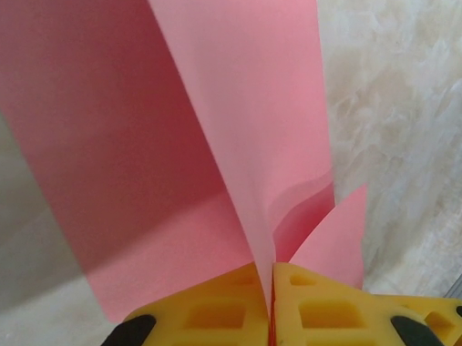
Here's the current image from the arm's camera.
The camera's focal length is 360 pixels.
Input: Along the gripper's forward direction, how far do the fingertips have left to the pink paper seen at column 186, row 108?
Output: Roughly 0.021m
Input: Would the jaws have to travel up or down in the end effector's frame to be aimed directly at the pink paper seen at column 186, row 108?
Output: Up
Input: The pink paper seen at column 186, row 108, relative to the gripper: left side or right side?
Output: Left
